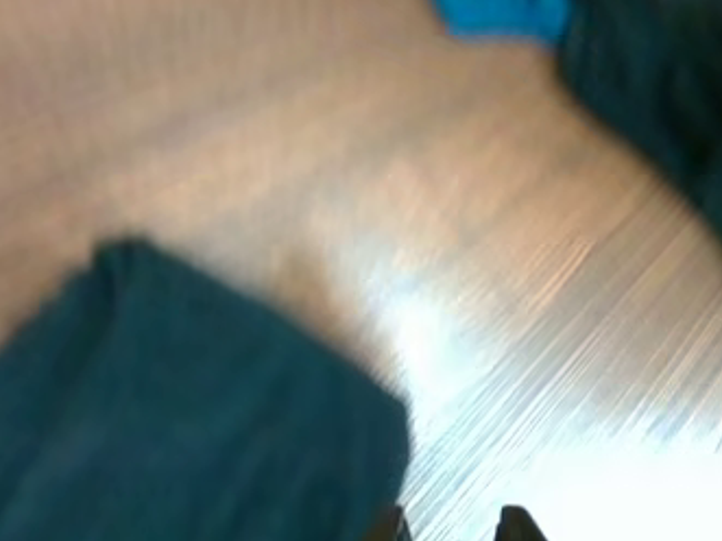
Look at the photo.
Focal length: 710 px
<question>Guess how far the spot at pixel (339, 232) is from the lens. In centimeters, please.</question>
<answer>29.2 cm.</answer>
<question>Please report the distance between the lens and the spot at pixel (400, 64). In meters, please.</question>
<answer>0.342 m.</answer>
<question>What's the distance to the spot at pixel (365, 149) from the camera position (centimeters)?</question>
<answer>31.5 cm.</answer>
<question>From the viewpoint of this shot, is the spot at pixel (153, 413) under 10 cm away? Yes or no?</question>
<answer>No.</answer>
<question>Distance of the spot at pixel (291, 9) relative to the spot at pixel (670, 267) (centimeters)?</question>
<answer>24.3 cm.</answer>
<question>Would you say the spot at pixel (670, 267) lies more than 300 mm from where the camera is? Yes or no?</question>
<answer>Yes.</answer>
